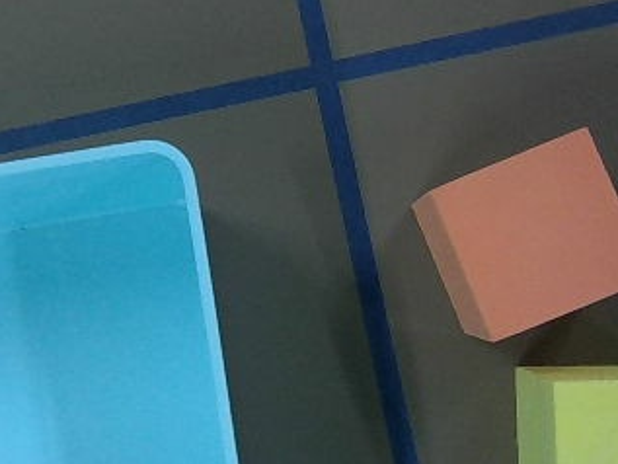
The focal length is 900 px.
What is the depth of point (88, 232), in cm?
40.3
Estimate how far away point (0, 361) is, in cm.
40.3
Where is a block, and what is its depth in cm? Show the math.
Pixel: (529, 238)
Edges: (498, 161), (562, 315)
Span in pixels = sqrt((562 - 498)**2 + (315 - 161)**2) = 167 px
True span ~ 6.1 cm
Distance from the camera = focal length * true span / span in pixels = 900 * 6.1 / 167 = 32.9 cm
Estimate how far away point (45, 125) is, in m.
0.409
